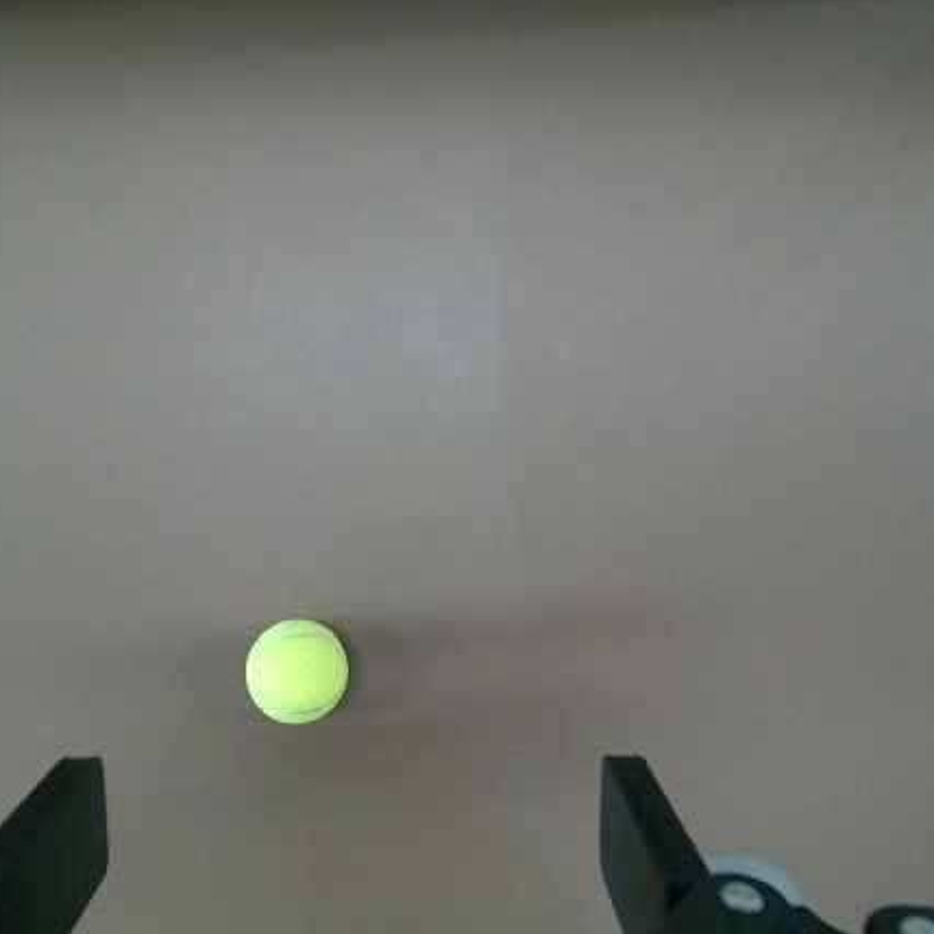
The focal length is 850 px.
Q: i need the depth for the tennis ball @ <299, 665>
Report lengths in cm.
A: Close to 52.2 cm.
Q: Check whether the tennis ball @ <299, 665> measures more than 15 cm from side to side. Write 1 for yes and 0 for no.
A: 0
